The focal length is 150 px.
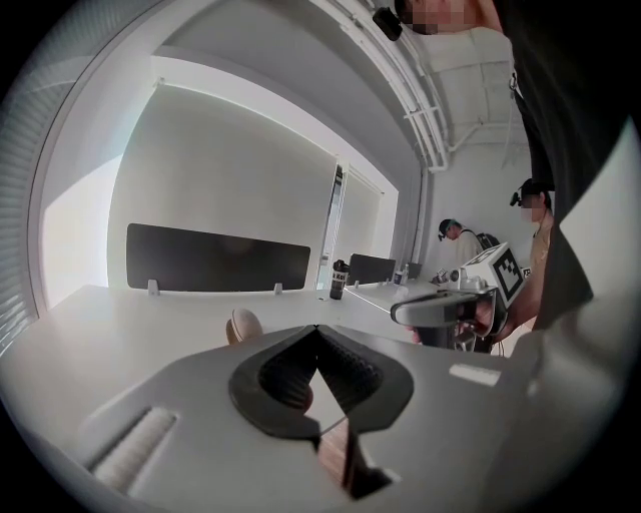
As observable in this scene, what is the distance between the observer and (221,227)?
2.255 ft

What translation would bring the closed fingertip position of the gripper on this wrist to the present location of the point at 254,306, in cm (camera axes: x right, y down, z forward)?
(-26.4, 15.2, 44.4)

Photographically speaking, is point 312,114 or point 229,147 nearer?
point 229,147

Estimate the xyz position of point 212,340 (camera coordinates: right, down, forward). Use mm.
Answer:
(-275, 221, 310)

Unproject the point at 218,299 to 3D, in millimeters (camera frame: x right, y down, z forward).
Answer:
(-404, 180, 528)

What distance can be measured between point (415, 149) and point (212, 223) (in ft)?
12.441

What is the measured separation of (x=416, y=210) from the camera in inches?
99.53

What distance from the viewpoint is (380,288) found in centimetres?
125.9

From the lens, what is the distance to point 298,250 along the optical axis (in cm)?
77.2

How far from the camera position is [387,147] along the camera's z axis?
1.623 metres

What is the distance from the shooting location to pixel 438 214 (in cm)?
280.3

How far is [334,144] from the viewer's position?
1060 millimetres

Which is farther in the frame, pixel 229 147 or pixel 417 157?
pixel 417 157

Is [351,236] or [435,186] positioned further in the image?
[435,186]

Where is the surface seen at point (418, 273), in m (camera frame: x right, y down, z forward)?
(1.717, 0.328, 2.360)

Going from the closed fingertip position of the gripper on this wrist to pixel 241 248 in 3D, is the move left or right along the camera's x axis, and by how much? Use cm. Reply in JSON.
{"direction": "left", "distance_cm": 33.2}

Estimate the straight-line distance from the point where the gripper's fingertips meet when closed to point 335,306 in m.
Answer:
0.638

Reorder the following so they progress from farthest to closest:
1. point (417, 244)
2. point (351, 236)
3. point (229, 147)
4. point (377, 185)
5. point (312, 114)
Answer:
1. point (417, 244)
2. point (377, 185)
3. point (351, 236)
4. point (312, 114)
5. point (229, 147)

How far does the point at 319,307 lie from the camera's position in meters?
0.675

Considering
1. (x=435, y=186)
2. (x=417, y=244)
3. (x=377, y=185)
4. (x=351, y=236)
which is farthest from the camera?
(x=435, y=186)

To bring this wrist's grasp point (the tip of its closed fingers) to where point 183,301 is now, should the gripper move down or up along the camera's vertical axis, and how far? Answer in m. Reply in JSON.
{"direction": "down", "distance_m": 0.118}

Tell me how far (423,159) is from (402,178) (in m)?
1.736

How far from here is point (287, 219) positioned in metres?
0.942

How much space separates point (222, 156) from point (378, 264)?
1.379 m

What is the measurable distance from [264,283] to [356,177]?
1.358 metres

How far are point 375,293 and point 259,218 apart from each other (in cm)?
93.1

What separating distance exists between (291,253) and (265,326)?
387mm
